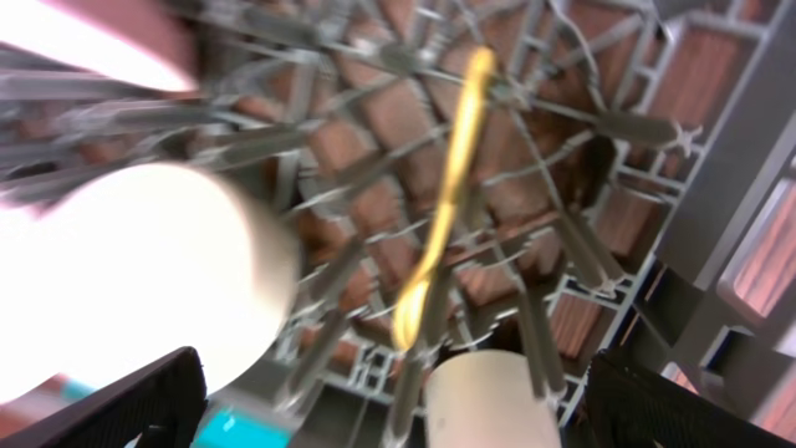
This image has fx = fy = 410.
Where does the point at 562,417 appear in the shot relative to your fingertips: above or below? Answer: In the shot, the point at 562,417 is below the fingertips.
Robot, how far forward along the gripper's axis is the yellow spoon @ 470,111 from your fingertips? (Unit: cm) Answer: Roughly 12.8 cm ahead of the tips.
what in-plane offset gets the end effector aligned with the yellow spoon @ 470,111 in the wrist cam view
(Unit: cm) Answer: Just 3.6 cm to the right and 3.9 cm up.
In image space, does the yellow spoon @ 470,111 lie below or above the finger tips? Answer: The yellow spoon @ 470,111 appears above the finger tips in the shot.
